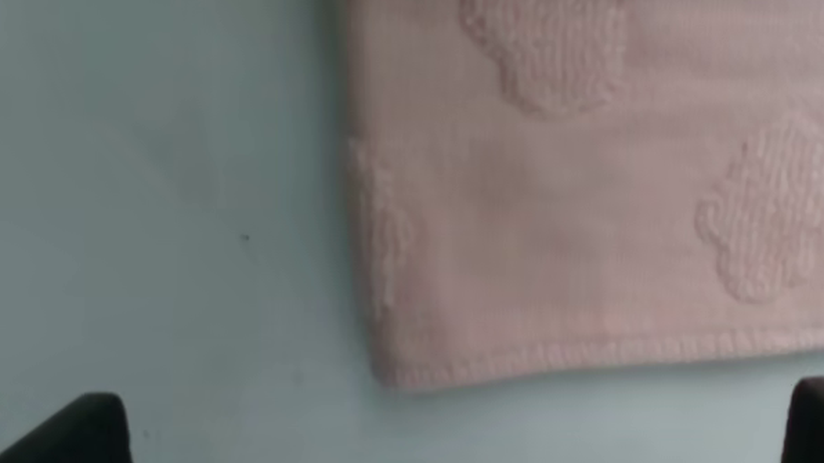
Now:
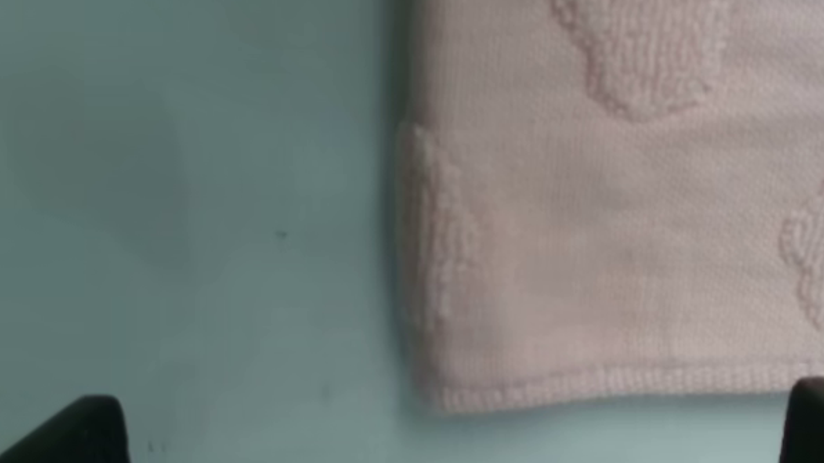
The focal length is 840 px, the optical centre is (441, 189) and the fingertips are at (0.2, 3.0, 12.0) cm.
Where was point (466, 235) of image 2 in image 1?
[402, 231]
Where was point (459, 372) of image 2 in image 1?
[408, 354]
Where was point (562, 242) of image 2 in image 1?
[491, 233]
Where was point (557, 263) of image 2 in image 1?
[489, 252]
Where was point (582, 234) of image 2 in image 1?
[511, 225]
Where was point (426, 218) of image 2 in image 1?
[364, 218]
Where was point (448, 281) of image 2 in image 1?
[389, 273]
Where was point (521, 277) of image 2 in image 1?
[457, 266]
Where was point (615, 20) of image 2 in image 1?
[522, 33]
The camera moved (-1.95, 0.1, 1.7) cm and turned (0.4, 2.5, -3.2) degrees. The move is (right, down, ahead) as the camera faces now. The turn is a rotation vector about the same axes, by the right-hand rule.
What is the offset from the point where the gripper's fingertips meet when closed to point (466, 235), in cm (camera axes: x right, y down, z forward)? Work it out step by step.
In image 1: (402, 231)
Lens distortion: small
Without the rotation = (402, 231) rotated by (-0.4, -2.5, 3.2) degrees = (363, 234)
Disparity in x = 363 - 466 = -103 px
Pixels from centre = 363 - 441 = -78 px
Depth = (focal length * move right - pixels from centre * move ahead) / disparity = (840 * (-1.95) - (-78) * 1.7) / (-103) = (-1638 - (-132.6)) / (-103) = -1505.4 / (-103) = 14.6 cm
Right of the camera = (x - centre x) * depth / focal length = (466 - 441) * 14.6 / 840 = 0.4 cm
Down from the camera = (y - centre y) * depth / focal length = (235 - 189) * 14.6 / 840 = 0.8 cm
From the fingertips = (right, down, depth) - fingertips = (0.4, 0.8, 14.6) - (0.2, 3.0, 12.0) = (0.2, -2.2, 2.6) cm
Between the fingers? no
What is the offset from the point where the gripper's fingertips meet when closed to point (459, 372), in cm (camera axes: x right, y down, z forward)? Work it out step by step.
In image 1: (408, 354)
Lens distortion: small
Without the rotation = (408, 354) rotated by (-0.4, -2.5, 3.2) degrees = (362, 357)
Disparity in x = 362 - 459 = -97 px
Pixels from centre = 362 - 441 = -79 px
Depth = (focal length * move right - pixels from centre * move ahead) / disparity = (840 * (-1.95) - (-79) * 1.7) / (-97) = (-1638 - (-134.3)) / (-97) = -1503.7 / (-97) = 15.5 cm
Right of the camera = (x - centre x) * depth / focal length = (459 - 441) * 15.5 / 840 = 0.3 cm
Down from the camera = (y - centre y) * depth / focal length = (372 - 189) * 15.5 / 840 = 3.4 cm
From the fingertips = (right, down, depth) - fingertips = (0.3, 3.4, 15.5) - (0.2, 3.0, 12.0) = (0.1, 0.4, 3.5) cm
Between the fingers? no
